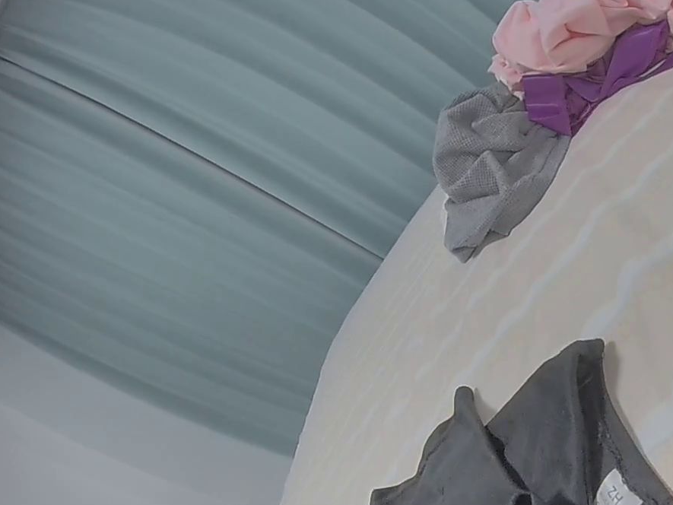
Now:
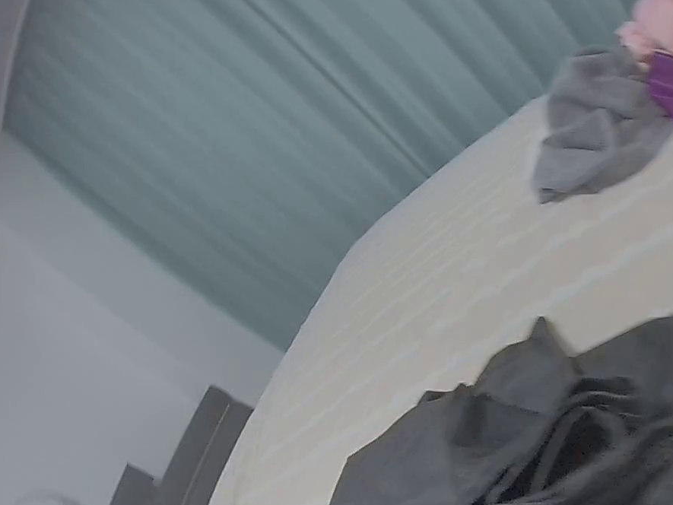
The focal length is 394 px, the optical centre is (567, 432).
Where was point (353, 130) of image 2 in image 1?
[304, 235]
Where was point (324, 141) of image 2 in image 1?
[281, 252]
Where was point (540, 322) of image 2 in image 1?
[460, 393]
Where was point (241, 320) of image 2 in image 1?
[252, 438]
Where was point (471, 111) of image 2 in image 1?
[410, 190]
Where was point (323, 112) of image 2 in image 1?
[272, 226]
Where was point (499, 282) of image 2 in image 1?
[435, 355]
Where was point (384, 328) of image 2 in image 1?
[357, 424]
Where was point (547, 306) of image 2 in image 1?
[471, 370]
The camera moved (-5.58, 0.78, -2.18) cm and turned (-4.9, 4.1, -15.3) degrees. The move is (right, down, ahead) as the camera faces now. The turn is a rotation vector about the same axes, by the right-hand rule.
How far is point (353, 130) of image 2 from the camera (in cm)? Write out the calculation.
In image 1: (304, 235)
Lens distortion: too large to triangulate
Depth ≈ 119.7 cm
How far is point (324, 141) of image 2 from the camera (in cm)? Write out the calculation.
In image 1: (281, 252)
Lens distortion: too large to triangulate
Depth ≈ 121.2 cm
